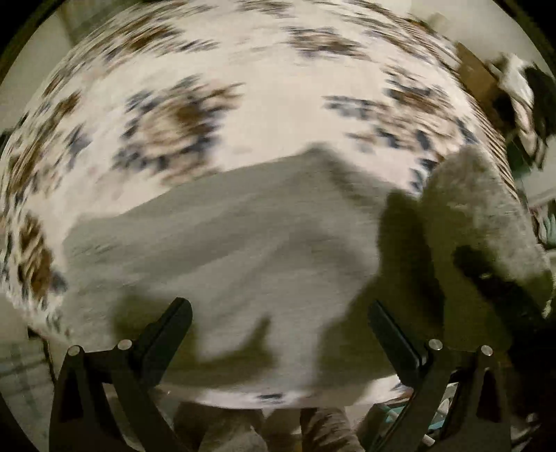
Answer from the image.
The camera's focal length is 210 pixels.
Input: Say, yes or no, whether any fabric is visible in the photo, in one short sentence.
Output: Yes, there is fabric in view.
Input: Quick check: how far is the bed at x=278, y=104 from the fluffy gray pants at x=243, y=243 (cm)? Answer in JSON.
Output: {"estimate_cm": 19.1}
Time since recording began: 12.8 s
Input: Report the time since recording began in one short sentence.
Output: The time since recording began is 12.8 s.
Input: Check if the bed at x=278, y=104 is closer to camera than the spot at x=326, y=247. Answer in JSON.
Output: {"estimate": false}
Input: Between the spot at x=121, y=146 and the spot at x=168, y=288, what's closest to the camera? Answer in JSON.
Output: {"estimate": "spot at x=168, y=288"}
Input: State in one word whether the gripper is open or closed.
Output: Open
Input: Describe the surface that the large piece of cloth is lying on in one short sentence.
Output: It is lying on a pale cover with a brown and dark blue floral pattern.
